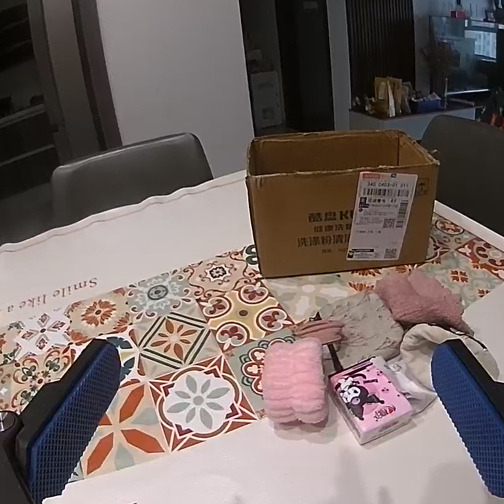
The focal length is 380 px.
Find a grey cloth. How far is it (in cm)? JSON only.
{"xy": [363, 320], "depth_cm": 39.2}
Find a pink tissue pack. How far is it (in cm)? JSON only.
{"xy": [373, 398], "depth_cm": 29.6}
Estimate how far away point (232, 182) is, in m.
0.794
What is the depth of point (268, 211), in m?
0.442
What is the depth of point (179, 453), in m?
0.290
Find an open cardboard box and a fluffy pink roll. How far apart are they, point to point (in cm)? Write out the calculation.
Open cardboard box: pixel (335, 210), depth ≈ 44.3 cm
Fluffy pink roll: pixel (295, 388), depth ≈ 28.6 cm
Difference in the image plane ≈ 16.2 cm
Depth difference = 44.3 - 28.6 = 15.7 cm
Straight-line distance = sqrt(difference in the image plane^2 + depth difference^2) = sqrt(16.2^2 + 15.7^2) = 22.6 cm
